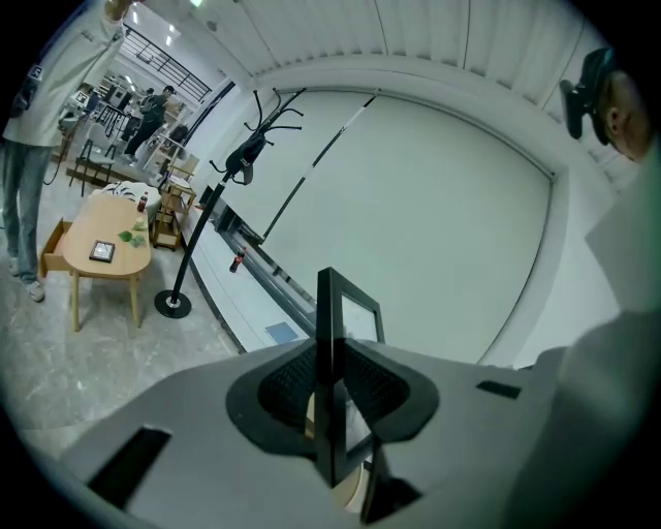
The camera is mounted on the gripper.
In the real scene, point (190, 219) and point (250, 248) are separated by 2.9 feet, point to point.
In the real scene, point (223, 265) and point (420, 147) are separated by 6.1 feet, point to point.
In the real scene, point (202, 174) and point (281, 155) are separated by 4.9 feet, point to point.
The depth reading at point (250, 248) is 5.8 feet.
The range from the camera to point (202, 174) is 5.7 feet.
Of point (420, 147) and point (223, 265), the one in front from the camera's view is point (420, 147).
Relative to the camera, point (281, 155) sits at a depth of 4.3 feet.
